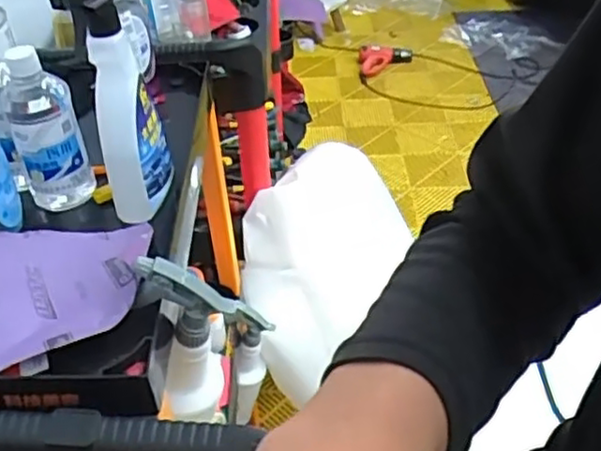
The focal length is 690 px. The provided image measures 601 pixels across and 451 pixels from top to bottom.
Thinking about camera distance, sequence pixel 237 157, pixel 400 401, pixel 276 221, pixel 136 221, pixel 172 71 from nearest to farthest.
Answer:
pixel 400 401, pixel 136 221, pixel 172 71, pixel 276 221, pixel 237 157

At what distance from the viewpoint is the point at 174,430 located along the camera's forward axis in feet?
1.740

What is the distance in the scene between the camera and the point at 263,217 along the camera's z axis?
4.282 ft

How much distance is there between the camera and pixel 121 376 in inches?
21.34

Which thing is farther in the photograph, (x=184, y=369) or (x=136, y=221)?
(x=136, y=221)

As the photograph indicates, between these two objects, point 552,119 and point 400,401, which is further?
point 552,119

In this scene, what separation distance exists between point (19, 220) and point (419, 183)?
1.813 meters

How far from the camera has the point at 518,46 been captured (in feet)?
9.018

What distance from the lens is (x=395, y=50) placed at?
9.117ft

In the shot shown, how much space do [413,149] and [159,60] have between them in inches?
65.91

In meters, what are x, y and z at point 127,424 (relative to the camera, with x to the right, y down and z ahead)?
(-0.132, 0.150, 0.528)

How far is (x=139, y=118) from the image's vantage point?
67.9 centimetres

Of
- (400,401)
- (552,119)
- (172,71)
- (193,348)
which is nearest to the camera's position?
(400,401)

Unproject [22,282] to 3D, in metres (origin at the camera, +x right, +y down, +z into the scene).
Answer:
(-0.249, 0.050, 0.612)

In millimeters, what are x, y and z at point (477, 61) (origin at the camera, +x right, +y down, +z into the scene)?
(720, -673, 2775)

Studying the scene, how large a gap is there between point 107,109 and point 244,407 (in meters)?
0.722

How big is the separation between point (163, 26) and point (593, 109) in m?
0.949

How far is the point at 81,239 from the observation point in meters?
0.677

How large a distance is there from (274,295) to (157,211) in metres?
0.512

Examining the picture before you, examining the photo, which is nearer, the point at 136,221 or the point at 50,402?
the point at 50,402

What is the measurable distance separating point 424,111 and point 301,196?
1462mm

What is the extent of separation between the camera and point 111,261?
672mm

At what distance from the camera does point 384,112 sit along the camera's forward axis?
2.616m
